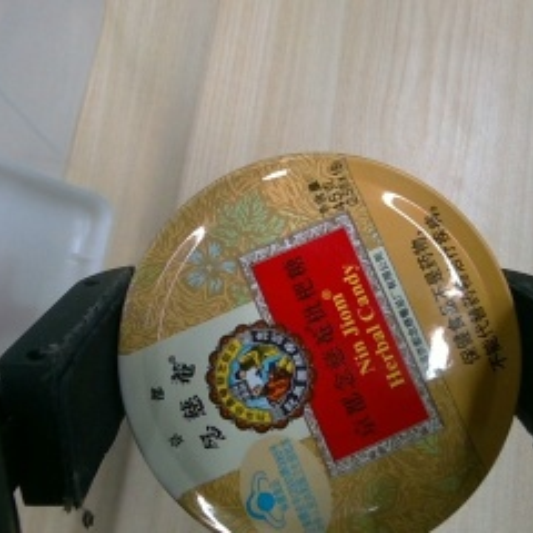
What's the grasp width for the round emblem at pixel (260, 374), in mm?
17
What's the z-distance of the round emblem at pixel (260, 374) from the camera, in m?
0.078
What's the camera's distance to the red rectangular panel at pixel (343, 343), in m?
0.078
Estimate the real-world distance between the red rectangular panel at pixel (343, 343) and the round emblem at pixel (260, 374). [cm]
1.4
